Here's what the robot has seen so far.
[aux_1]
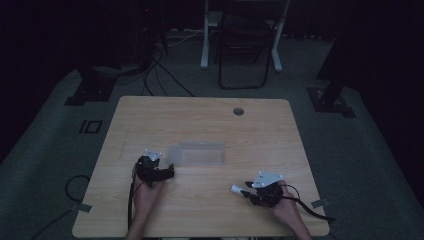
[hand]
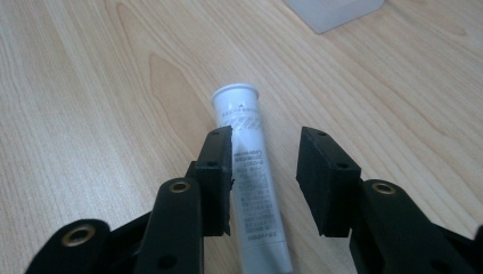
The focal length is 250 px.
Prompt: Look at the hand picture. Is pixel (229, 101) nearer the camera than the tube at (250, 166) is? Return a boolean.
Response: False

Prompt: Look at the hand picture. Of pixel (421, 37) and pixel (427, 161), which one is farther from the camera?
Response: Pixel (421, 37)

